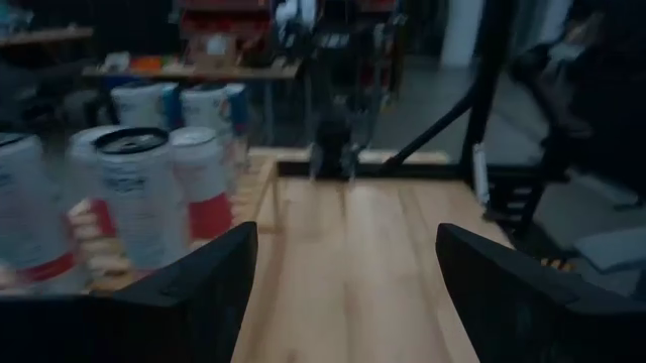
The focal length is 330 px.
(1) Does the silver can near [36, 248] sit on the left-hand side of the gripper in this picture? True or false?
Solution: True
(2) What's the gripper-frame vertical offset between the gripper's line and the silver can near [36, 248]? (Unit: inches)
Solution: 3.5 inches down
